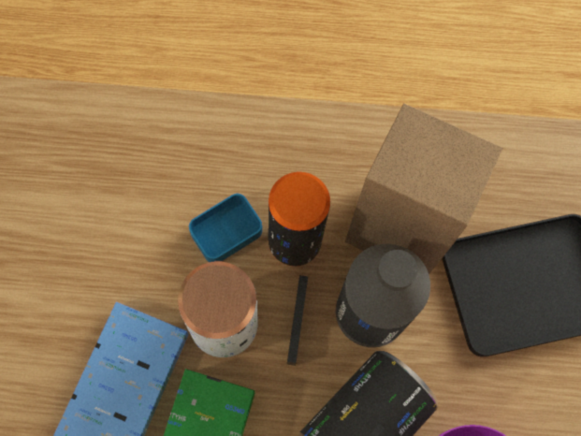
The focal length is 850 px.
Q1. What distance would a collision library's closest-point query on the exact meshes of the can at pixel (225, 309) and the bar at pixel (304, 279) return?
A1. About 33 millimetres.

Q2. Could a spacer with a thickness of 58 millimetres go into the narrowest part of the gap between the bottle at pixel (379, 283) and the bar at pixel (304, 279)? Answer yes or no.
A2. No.

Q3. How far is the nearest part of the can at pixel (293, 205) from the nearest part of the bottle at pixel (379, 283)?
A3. About 41 millimetres.

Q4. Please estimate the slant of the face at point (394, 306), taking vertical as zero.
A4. About 32 deg.

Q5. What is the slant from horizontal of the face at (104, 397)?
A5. About 0 deg.

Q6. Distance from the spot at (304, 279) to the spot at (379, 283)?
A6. About 152 millimetres.

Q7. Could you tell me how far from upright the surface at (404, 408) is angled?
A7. About 68 deg.

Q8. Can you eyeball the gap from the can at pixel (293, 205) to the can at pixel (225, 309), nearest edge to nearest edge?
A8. About 49 millimetres.

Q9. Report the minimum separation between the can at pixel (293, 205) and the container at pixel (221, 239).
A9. About 7 millimetres.

